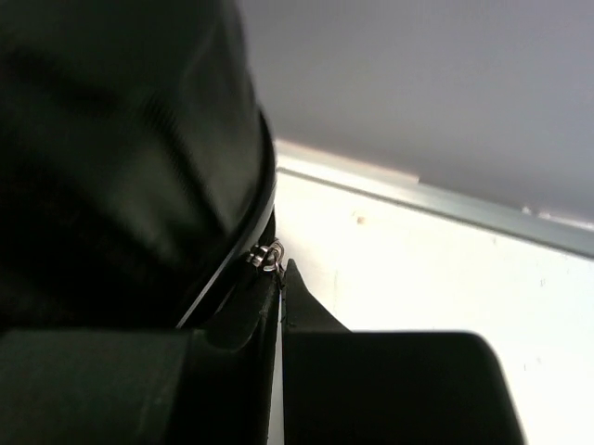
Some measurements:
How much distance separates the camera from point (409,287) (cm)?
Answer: 24.6cm
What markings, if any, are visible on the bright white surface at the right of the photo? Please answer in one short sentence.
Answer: The white surface bears a few small, faint brownish specks.
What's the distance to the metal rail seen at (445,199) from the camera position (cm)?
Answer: 28.6cm
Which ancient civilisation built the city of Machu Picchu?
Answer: The Inca civilisation
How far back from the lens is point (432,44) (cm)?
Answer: 20.0cm
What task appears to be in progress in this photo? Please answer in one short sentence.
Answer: The gripper appears to be grasping or manipulating a small, shiny piece at the edge of a large black object.
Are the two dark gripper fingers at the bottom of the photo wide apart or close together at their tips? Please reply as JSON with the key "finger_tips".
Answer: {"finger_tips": "close together"}
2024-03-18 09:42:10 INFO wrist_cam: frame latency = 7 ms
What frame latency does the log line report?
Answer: 7 ms
